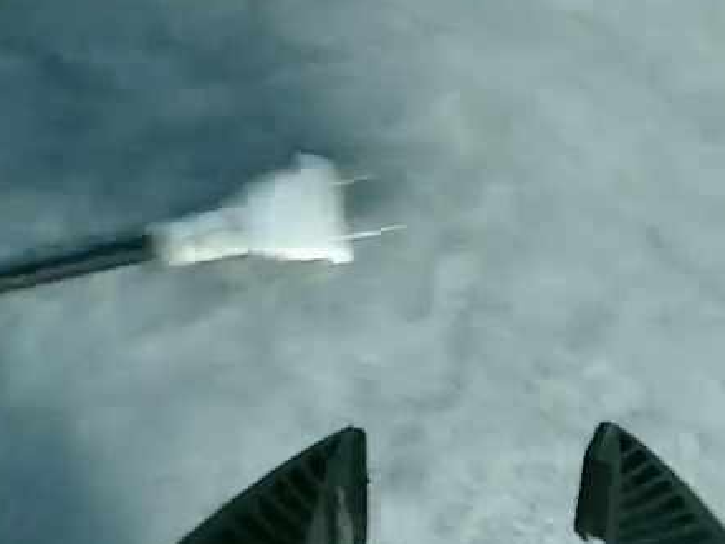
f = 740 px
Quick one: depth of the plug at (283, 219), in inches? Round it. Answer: 7 in
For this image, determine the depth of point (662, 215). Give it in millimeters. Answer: 182 mm
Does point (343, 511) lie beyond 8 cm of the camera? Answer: Yes
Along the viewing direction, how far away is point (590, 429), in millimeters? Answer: 184 mm
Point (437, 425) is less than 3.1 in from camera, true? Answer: No
